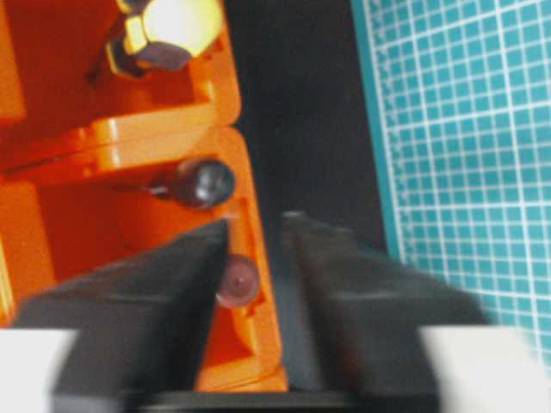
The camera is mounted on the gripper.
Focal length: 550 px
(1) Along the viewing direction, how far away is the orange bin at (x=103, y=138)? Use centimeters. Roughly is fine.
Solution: Close to 22 cm.
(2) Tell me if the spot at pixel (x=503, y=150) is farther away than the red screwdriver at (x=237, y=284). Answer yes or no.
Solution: Yes.
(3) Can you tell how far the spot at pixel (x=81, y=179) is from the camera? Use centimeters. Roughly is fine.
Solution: I'd estimate 24 cm.
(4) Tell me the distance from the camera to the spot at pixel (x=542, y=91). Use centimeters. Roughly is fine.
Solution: The depth is 27 cm.
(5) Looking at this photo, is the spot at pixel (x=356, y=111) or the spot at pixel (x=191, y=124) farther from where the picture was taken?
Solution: Probably the spot at pixel (x=356, y=111).
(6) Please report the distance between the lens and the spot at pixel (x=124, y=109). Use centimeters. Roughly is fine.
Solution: Close to 32 cm.
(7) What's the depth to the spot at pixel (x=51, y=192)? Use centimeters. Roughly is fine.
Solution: 34 cm.
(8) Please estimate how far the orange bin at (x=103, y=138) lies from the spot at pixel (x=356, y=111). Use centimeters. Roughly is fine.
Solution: I'd say 19 cm.
